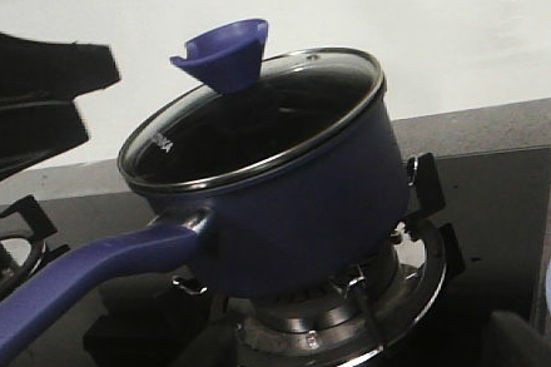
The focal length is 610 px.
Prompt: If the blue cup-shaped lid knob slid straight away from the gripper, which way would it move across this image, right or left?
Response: Left.

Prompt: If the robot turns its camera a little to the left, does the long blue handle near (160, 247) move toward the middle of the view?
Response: Yes.

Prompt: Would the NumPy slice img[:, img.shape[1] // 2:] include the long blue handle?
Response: No.

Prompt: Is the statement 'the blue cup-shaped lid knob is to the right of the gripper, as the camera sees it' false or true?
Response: False.

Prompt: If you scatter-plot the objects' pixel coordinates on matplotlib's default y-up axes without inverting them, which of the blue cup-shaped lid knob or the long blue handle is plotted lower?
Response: The blue cup-shaped lid knob.

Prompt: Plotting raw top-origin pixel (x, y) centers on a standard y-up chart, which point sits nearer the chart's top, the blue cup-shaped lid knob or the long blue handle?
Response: The long blue handle.

